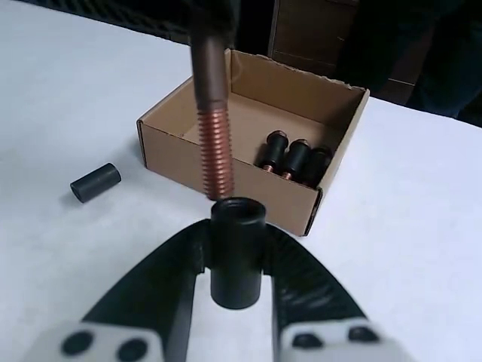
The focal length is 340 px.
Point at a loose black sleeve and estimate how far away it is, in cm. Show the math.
Location: (96, 182)
Endpoints: (90, 172), (101, 192)
Apparent size = √((101 − 90)² + (192 − 172)²) = 23 px
True size ≈ 1.8 cm
Depth = focal length × true size / apparent size = 340 × 1.8 / 23 = 26.6 cm
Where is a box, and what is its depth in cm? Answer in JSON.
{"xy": [260, 191], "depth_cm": 25.5}
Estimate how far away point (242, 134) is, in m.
0.339
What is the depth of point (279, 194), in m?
0.248
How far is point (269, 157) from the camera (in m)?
0.295
